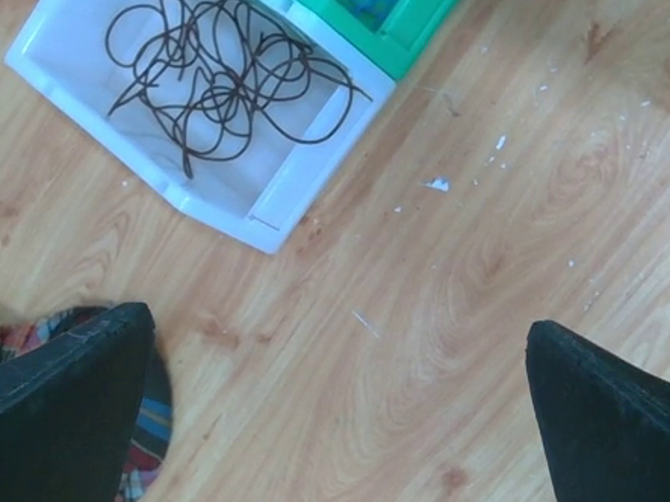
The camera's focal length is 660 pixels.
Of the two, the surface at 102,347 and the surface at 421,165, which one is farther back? surface at 421,165
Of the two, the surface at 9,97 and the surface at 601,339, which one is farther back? surface at 9,97
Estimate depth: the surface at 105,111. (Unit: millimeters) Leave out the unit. 362
